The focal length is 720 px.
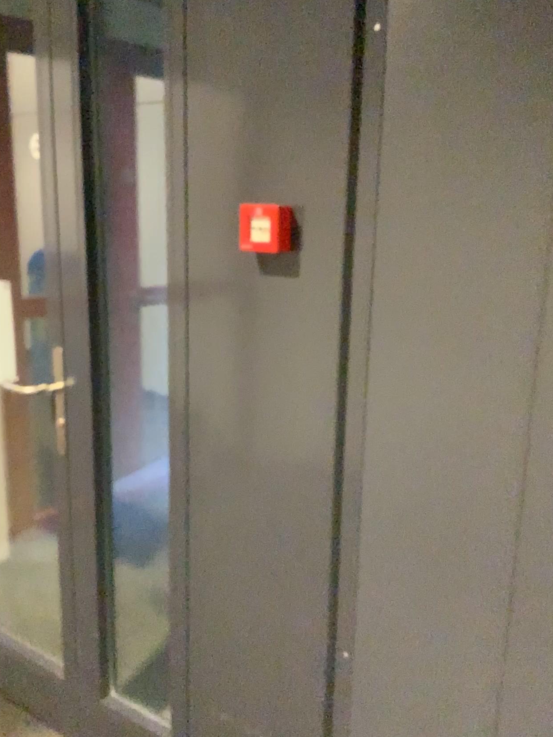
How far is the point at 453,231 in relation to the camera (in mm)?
1190

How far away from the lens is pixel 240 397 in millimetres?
1485

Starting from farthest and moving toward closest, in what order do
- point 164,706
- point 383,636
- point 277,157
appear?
point 164,706
point 383,636
point 277,157

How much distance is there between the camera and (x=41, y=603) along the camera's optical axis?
2.59m

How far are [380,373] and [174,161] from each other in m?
0.61

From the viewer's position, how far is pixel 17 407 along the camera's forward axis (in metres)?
3.14

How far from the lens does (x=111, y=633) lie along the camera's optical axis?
1981 mm

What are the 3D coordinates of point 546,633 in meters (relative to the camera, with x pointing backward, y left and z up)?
(-1.22, -0.46, -0.45)

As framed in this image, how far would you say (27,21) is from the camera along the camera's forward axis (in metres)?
2.71

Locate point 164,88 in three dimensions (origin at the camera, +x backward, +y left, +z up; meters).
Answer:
(-1.47, 0.23, 0.58)

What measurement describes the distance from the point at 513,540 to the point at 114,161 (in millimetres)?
2547

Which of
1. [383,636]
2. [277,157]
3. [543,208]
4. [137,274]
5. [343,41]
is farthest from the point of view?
[137,274]

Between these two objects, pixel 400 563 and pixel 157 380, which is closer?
pixel 400 563

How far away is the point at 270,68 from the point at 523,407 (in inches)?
29.5

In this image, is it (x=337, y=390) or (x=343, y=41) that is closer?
(x=343, y=41)

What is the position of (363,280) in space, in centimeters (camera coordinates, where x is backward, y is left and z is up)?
(-130, -16, 16)

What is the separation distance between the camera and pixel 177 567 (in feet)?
5.59

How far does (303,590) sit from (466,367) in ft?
1.94

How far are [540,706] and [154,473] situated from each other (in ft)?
8.11

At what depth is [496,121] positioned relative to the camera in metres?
1.12

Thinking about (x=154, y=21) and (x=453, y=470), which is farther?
(x=154, y=21)

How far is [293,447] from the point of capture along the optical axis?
56.4 inches

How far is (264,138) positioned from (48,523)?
8.37 ft
